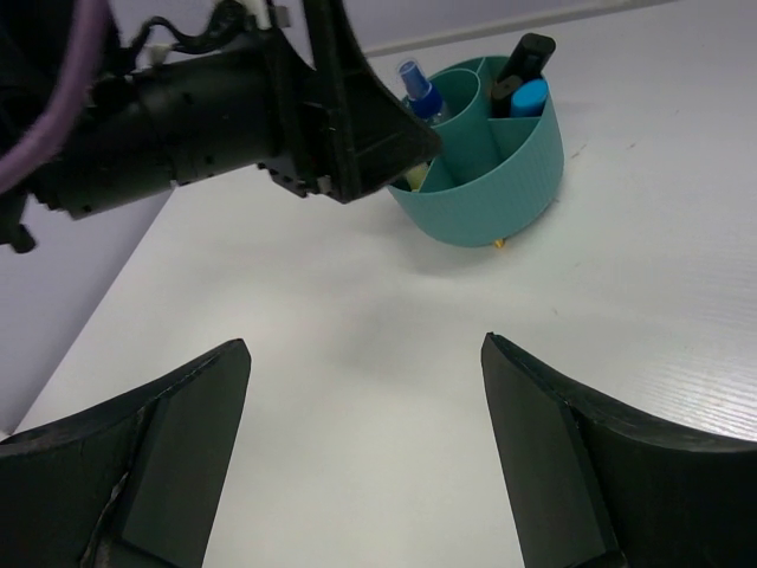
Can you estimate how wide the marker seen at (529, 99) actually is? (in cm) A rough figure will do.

2 cm

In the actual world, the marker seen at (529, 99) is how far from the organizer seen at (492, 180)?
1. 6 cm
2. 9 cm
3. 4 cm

1. 6 cm

